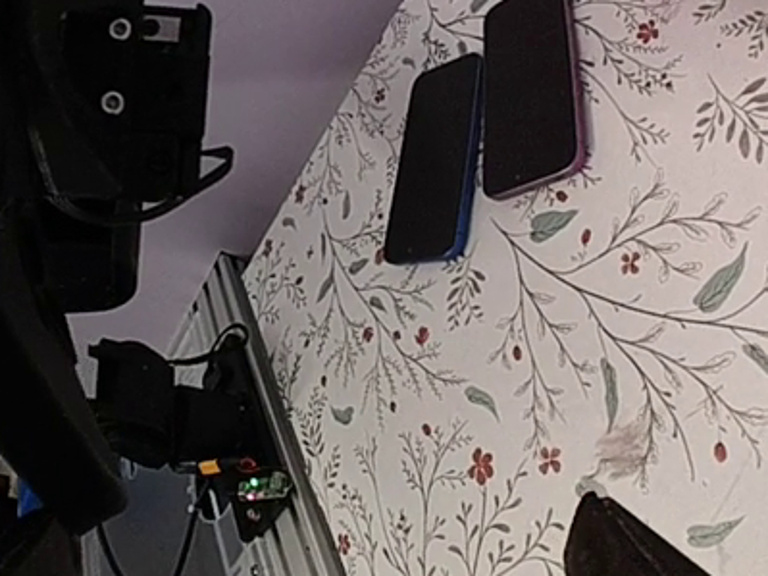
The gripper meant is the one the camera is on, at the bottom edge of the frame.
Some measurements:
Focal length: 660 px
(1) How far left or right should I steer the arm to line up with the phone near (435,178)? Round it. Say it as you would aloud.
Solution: Eight centimetres to the right
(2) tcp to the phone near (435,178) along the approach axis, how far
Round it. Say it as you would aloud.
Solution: Thirty-three centimetres
